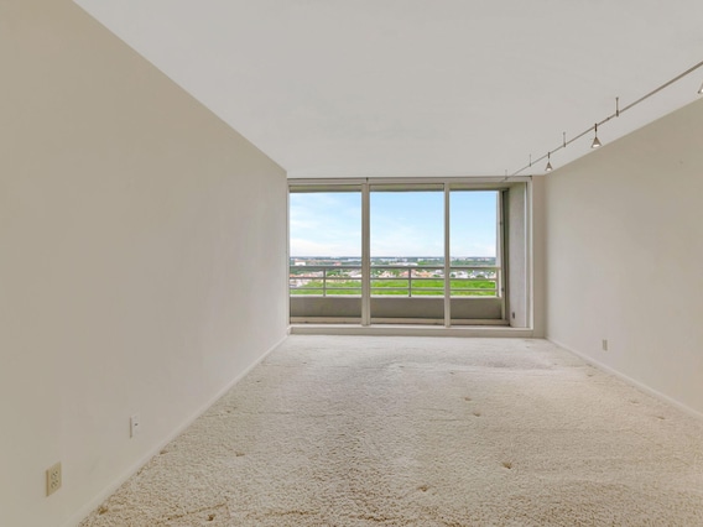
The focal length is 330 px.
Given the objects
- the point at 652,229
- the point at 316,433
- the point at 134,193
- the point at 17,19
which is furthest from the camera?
the point at 652,229

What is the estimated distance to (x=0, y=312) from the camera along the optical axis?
1.26 m

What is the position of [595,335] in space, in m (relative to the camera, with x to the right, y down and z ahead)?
(2.64, 0.78, 3.48)

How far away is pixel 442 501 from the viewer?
1605mm

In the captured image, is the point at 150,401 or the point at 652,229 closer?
the point at 150,401

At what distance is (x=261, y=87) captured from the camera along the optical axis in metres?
2.27

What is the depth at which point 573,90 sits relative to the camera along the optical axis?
2.18 m

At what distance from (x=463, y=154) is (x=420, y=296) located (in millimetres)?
2804

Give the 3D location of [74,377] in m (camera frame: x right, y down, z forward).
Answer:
(-1.23, 0.51, 1.55)

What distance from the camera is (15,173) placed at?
4.27 ft

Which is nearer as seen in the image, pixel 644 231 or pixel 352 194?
pixel 644 231

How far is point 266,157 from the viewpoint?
391 cm

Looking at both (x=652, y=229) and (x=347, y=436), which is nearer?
(x=347, y=436)

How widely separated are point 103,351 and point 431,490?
177cm

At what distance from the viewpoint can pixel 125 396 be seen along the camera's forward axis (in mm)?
1838

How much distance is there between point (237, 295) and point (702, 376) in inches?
147

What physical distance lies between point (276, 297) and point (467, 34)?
347cm

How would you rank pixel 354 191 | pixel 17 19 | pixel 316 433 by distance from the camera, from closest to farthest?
pixel 17 19 → pixel 316 433 → pixel 354 191

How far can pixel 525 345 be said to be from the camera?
4277 millimetres

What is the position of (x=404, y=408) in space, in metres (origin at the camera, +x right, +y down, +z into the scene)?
(0.41, 1.13, 2.57)

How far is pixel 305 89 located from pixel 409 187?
3155 mm

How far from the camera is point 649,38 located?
165cm

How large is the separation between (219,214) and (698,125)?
3.66 m
